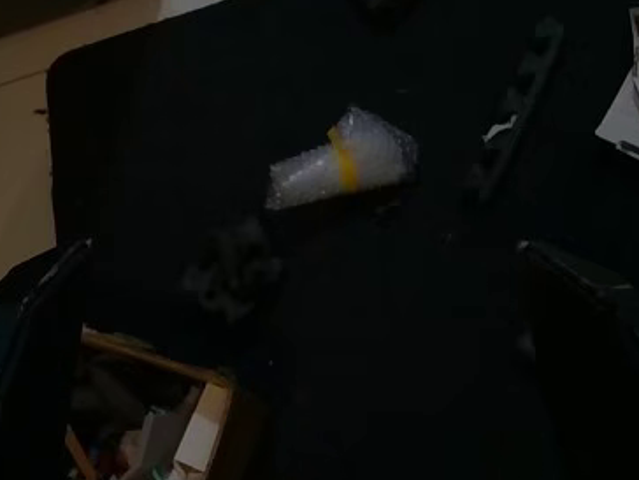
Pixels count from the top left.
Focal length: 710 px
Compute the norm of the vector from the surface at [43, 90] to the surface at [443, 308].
About 0.497 m
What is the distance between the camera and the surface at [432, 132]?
About 0.639 m
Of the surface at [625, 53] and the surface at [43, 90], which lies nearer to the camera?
The surface at [625, 53]
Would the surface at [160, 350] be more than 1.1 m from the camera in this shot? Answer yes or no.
No
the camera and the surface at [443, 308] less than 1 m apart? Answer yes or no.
Yes
